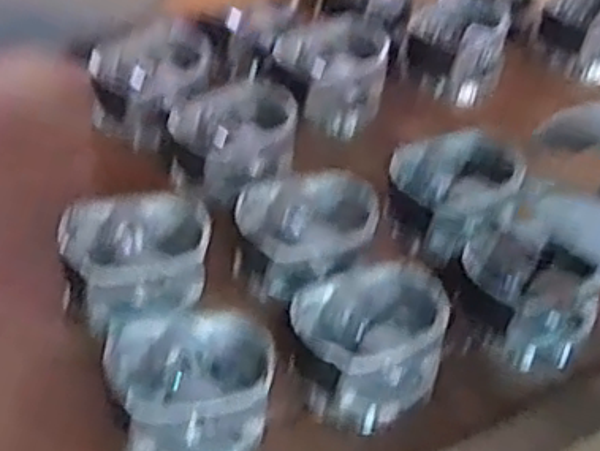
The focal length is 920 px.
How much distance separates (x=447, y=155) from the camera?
550 millimetres

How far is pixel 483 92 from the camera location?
2.217ft

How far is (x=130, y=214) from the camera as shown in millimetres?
500

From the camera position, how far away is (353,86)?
0.615 m

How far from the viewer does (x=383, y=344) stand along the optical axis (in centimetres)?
44.1

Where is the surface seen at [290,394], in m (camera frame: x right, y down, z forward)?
(-0.005, 0.086, 0.467)

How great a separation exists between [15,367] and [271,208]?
0.162 meters

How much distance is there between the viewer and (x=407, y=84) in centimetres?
66.7

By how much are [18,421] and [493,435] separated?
221mm

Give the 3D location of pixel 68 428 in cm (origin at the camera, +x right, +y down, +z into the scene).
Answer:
(-11.0, 9.6, 43.3)

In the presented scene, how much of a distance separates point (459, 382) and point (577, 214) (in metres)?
0.119

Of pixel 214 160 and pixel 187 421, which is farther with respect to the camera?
pixel 214 160

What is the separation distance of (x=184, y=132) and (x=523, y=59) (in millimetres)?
294

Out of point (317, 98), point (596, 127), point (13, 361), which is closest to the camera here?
point (596, 127)

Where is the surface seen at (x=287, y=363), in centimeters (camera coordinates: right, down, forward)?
(-0.7, 7.2, 47.6)

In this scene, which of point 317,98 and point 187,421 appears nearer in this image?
point 187,421

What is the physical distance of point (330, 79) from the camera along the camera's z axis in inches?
24.19

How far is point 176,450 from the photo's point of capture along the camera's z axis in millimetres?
414

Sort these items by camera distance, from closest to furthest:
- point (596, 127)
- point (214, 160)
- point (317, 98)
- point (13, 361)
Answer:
point (596, 127) < point (13, 361) < point (214, 160) < point (317, 98)

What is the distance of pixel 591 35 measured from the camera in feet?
2.227

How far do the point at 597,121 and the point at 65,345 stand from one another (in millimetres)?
280

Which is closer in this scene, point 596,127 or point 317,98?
point 596,127

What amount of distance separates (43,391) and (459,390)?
0.684ft
